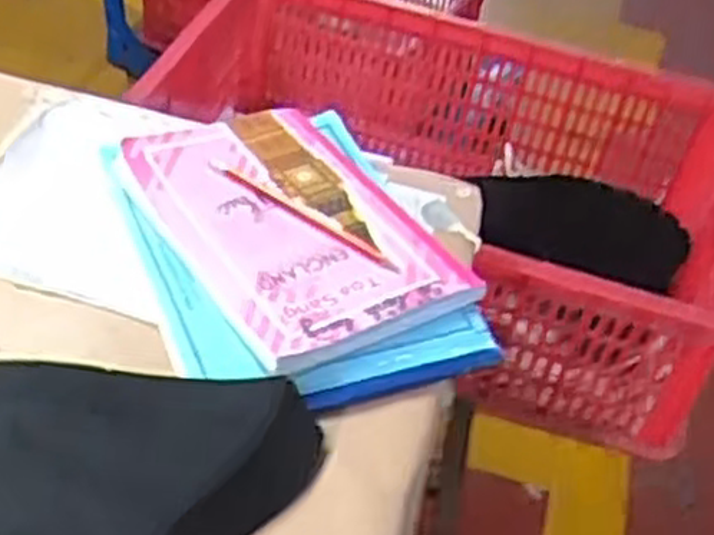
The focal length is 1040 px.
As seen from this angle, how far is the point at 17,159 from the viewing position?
79.7 cm

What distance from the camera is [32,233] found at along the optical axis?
0.731 meters

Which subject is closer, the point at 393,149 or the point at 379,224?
the point at 379,224

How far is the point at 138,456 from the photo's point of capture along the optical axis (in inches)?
22.99

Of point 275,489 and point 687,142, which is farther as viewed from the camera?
point 687,142

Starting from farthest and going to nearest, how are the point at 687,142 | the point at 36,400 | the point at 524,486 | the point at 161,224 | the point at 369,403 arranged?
the point at 524,486 > the point at 687,142 > the point at 161,224 > the point at 369,403 > the point at 36,400

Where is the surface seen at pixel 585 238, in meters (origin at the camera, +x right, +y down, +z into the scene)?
(0.264, -0.034, 1.215)

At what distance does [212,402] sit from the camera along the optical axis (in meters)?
0.612

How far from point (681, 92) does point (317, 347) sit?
0.695 metres

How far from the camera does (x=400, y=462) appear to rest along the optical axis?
0.643 metres

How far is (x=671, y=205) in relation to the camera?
122.9 cm

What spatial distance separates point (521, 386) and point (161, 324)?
420mm

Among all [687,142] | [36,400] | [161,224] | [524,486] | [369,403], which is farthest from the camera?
[524,486]

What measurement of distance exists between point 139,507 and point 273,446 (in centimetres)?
8.6

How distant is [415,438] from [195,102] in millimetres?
772

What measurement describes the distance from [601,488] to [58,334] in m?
1.126

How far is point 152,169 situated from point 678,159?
2.297 ft

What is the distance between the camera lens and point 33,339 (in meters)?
0.681

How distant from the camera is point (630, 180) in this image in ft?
4.124

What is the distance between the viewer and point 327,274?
2.332ft

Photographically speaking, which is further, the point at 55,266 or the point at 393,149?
the point at 393,149

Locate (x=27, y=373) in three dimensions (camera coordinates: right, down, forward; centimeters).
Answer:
(-19.2, 6.2, 59.6)

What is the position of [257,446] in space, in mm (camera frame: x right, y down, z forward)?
(-58, 103, 597)
